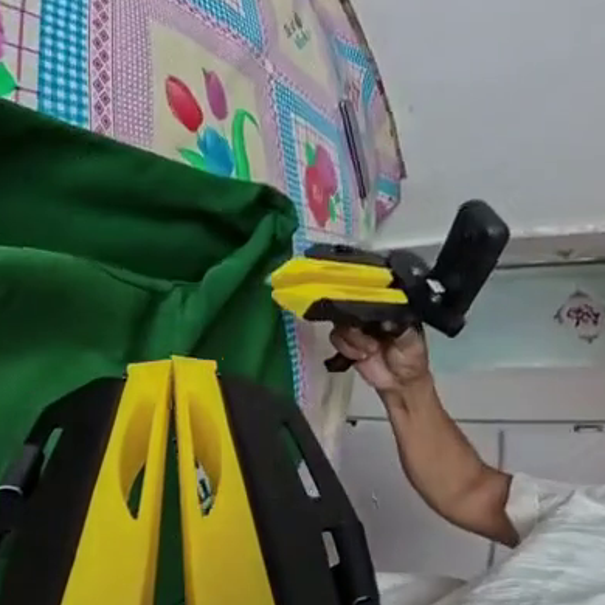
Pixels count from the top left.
the depth at the surface at (x=497, y=174), in millimeters? Leave out the unit. -> 1169
What's the depth to the surface at (x=338, y=199), in millimeters? Leave out the unit. -> 705
Between the surface at (x=163, y=253) and the surface at (x=210, y=149), which is at greater depth? -> surface at (x=210, y=149)
distance camera the surface at (x=182, y=256)
[millimeters] Leave out the unit. -> 281
the surface at (x=360, y=194) vs the surface at (x=473, y=154), which is further away -> surface at (x=473, y=154)
Checking: how far is the surface at (x=360, y=194) from the surface at (x=210, y=149), in millimeters? Leave out the unit. -> 518
